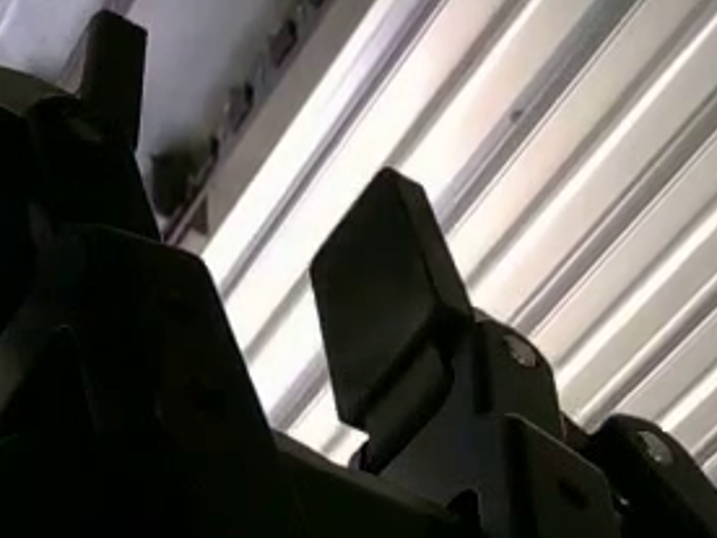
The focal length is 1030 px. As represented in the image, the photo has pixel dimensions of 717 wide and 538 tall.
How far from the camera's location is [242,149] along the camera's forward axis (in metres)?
0.240

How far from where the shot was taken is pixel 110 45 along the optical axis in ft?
0.437

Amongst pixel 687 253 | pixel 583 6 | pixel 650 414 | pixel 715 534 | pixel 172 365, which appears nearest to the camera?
pixel 172 365

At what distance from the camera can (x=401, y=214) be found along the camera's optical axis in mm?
146

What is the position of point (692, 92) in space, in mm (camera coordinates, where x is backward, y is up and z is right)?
(-258, 43, 79)

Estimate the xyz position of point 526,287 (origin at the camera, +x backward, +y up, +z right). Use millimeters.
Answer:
(-287, -4, 44)

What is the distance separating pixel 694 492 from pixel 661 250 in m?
0.179

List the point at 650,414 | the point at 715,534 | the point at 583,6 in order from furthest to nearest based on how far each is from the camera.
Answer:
the point at 650,414, the point at 583,6, the point at 715,534

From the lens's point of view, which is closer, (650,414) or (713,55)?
(713,55)

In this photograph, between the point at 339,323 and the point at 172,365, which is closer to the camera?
the point at 172,365

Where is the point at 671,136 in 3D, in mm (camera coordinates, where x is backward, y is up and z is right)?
(-265, 33, 76)

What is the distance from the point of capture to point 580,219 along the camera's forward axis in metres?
0.277

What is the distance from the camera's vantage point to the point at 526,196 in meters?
0.270

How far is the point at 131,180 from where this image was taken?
0.367 feet

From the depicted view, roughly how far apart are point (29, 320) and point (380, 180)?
7.1 cm

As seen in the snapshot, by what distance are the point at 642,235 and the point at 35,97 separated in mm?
199

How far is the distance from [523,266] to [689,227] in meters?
0.044

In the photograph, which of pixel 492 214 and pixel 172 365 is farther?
pixel 492 214

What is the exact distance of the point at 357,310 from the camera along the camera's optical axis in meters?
0.144

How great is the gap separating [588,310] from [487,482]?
0.202 metres

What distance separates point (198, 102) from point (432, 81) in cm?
5.6

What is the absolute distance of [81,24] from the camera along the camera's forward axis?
0.217 m

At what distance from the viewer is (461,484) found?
10.5cm
